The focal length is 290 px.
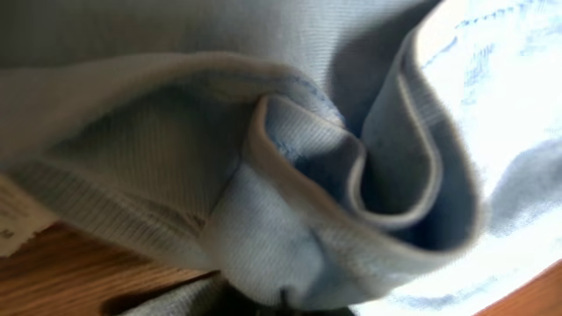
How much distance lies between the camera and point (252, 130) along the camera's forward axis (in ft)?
0.258

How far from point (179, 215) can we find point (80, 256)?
3.1 cm

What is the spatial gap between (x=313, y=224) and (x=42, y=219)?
0.231 feet

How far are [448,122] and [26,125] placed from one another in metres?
0.113

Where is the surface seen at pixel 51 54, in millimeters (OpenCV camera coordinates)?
(-53, -24, 64)

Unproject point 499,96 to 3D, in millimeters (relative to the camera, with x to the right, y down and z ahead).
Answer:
(89, -26, 116)

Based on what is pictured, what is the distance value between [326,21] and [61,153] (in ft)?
0.256

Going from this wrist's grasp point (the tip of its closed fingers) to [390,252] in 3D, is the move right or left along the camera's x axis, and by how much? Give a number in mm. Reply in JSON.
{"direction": "right", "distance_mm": 31}

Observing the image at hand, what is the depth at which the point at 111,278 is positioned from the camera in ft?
0.281

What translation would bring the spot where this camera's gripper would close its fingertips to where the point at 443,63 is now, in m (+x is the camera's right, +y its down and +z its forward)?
(0.060, -0.068, 0.008)

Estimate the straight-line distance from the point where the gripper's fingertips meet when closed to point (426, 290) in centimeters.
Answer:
9.5

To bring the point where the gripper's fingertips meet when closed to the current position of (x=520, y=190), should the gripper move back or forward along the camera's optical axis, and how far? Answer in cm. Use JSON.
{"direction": "forward", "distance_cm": 4.1}

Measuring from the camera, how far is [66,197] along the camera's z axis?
2.80 inches

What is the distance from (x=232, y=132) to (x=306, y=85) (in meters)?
0.025

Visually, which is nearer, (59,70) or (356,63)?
(59,70)

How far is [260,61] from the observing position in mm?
77

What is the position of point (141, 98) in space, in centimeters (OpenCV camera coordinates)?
(-3.4, -1.4, 6.8)

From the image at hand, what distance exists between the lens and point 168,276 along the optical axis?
0.092 metres

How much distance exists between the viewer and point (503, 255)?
151 millimetres

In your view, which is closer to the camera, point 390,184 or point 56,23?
point 56,23

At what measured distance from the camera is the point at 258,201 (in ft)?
0.258

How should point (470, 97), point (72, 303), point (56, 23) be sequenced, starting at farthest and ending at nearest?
point (470, 97) > point (72, 303) > point (56, 23)

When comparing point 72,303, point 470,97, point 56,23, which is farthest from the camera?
point 470,97

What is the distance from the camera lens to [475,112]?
0.116 m

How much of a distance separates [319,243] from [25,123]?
7.5cm

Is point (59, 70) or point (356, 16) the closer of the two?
point (59, 70)

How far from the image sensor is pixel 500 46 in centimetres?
10.8
